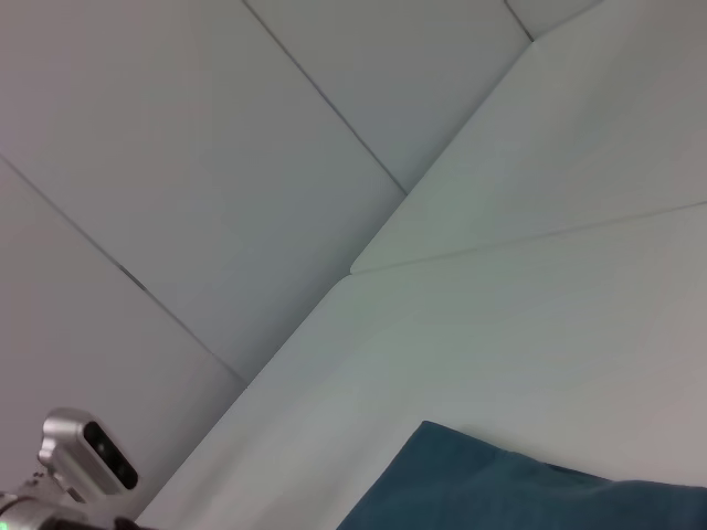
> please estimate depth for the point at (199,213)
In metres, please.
I'd estimate 0.938 m.
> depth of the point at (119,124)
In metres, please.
0.896 m, roughly.
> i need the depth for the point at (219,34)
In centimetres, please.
Roughly 96.1 cm from the viewpoint.
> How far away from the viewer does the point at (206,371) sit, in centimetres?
I'd say 92.9 cm.
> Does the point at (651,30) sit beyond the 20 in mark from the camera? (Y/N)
Y
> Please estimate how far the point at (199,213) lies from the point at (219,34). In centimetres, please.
Just about 25.9 cm.
